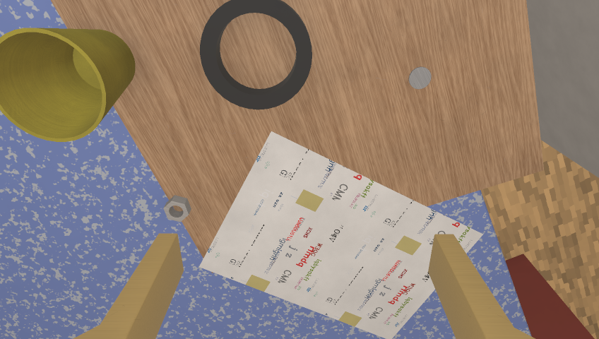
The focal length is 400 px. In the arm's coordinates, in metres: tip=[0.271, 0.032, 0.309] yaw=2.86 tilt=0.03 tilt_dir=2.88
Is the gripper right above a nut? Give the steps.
Nut: at (174, 213)
Spot straight below the gripper: (295, 79)
Error right in the picture ≈ -0.145 m
Error up in the picture ≈ -0.161 m
Picture right, in the arm's axes = (cos(yaw), sin(yaw)) = (cos(2.86), sin(2.86)) = (-0.961, 0.278)
Picture up, in the arm's axes = (-sin(yaw), cos(yaw)) = (-0.278, -0.961)
Move = error right × picture right + error up × picture up = -0.145 × (-0.961, 0.278) + (-0.161) × (-0.278, -0.961) = (0.184, 0.114) m
Target = tip + move = (0.271, 0.032) + (0.184, 0.114) = (0.455, 0.146) m
Distance to move = √(0.184² + 0.114²) = 0.216 m
Lined up (within 0.02 m)? 0.216 ≥ 0.02, so no
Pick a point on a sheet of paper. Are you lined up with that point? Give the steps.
Sheet of paper: at (330, 239)
Spot straight below the gripper: (295, 79)
Error right in the picture ≈ 0.041 m
Error up in the picture ≈ -0.207 m
Picture right, in the arm's axes = (cos(yaw), sin(yaw)) = (cos(2.86), sin(2.86)) = (-0.961, 0.278)
Picture up, in the arm's axes = (-sin(yaw), cos(yaw)) = (-0.278, -0.961)
Move = error right × picture right + error up × picture up = 0.041 × (-0.961, 0.278) + (-0.207) × (-0.278, -0.961) = (0.018, 0.210) m
Target = tip + move = (0.271, 0.032) + (0.018, 0.210) = (0.289, 0.242) m
Distance to move = √(0.018² + 0.210²) = 0.211 m
Lined up (within 0.02 m)? 0.211 ≥ 0.02, so no
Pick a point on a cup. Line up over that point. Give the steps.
Cup: at (61, 79)
Spot straight below the gripper: (295, 79)
Error right in the picture ≈ -0.222 m
Error up in the picture ≈ 0.004 m
Picture right, in the arm's axes = (cos(yaw), sin(yaw)) = (cos(2.86), sin(2.86)) = (-0.961, 0.278)
Picture up, in the arm's axes = (-sin(yaw), cos(yaw)) = (-0.278, -0.961)
Move = error right × picture right + error up × picture up = -0.222 × (-0.961, 0.278) + 0.004 × (-0.278, -0.961) = (0.212, -0.066) m
Target = tip + move = (0.271, 0.032) + (0.212, -0.066) = (0.483, -0.034) m
Distance to move = √(0.212² + (-0.066)²) = 0.222 m
Lined up to begin with (within 0.02 m)? 0.222 ≥ 0.02, so no
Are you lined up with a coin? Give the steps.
Coin: at (419, 78)
Spot straight below the gripper: (295, 79)
Error right in the picture ≈ 0.128 m
Error up in the picture ≈ -0.005 m
Picture right, in the arm's axes = (cos(yaw), sin(yaw)) = (cos(2.86), sin(2.86)) = (-0.961, 0.278)
Picture up, in the arm's axes = (-sin(yaw), cos(yaw)) = (-0.278, -0.961)
Move = error right × picture right + error up × picture up = 0.128 × (-0.961, 0.278) + (-0.005) × (-0.278, -0.961) = (-0.122, 0.040) m
Target = tip + move = (0.271, 0.032) + (-0.122, 0.040) = (0.149, 0.072) m
Distance to move = √((-0.122)² + 0.040²) = 0.128 m
Lined up (within 0.02 m)? 0.128 ≥ 0.02, so no
